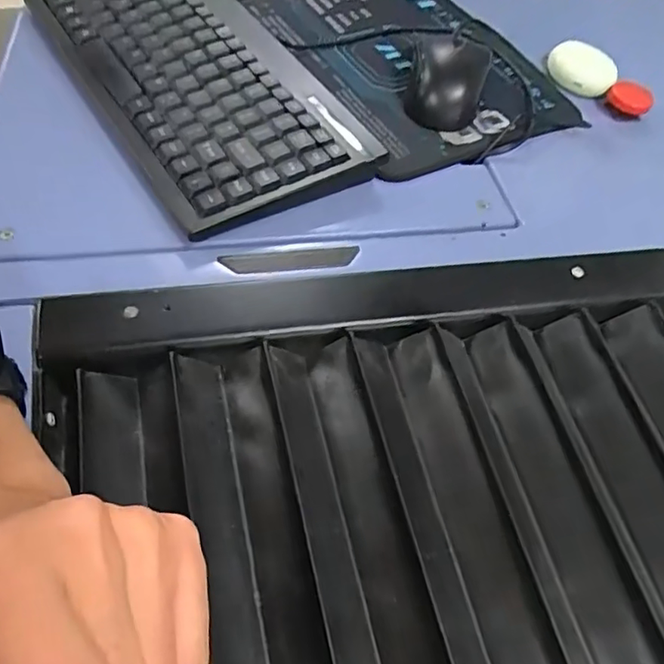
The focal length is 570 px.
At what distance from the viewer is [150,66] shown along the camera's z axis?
16.14 inches

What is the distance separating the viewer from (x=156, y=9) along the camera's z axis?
1.460 ft

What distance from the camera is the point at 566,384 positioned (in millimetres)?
352

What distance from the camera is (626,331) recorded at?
37.2 cm

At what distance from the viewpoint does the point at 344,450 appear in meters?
0.306

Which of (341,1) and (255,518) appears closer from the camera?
(255,518)

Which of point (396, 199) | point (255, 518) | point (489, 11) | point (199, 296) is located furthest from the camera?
point (489, 11)

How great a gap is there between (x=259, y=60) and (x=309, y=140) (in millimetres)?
92

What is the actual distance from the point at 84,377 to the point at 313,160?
19.5 centimetres

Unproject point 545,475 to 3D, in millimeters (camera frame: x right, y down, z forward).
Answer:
(114, 78, 317)

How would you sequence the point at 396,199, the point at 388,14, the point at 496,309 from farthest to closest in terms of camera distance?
the point at 388,14 → the point at 396,199 → the point at 496,309

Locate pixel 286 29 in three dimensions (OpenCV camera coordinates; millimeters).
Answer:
(-39, -246, 483)

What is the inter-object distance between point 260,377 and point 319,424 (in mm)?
41

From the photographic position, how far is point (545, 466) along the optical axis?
1.047 feet

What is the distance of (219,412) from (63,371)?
87 mm

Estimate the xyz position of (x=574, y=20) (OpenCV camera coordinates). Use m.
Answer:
(0.237, -0.307, 0.611)

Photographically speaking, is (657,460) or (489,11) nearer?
(657,460)

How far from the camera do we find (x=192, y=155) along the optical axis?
1.185 ft

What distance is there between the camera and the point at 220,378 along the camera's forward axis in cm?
32.0

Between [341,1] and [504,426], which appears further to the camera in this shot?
[341,1]

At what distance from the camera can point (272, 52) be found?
44.2 cm

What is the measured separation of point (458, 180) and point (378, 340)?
0.502 ft

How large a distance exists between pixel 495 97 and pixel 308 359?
0.907 ft
